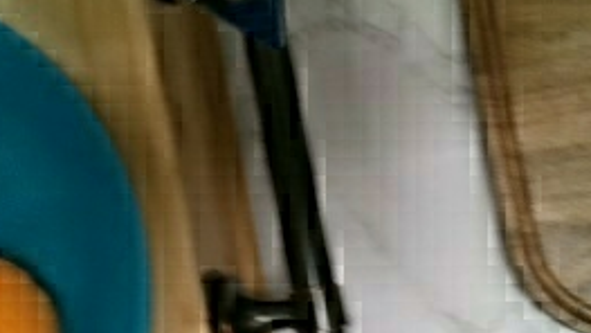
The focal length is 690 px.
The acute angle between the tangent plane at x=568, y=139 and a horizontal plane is 1 deg.
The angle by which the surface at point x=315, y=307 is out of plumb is 84 deg.
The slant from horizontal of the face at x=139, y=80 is 9 deg.
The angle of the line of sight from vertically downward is 13 deg.
